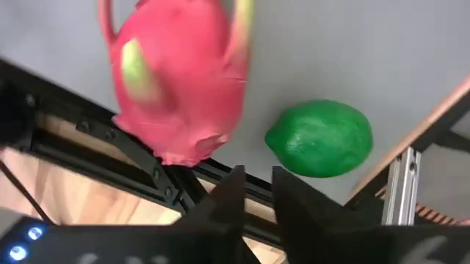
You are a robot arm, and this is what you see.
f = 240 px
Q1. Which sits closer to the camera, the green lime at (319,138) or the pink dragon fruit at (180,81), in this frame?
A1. pink dragon fruit

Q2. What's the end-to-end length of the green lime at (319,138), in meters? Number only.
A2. 0.086

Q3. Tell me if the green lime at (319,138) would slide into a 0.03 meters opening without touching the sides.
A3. no

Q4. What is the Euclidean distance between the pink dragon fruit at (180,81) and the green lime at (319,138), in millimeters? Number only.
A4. 106

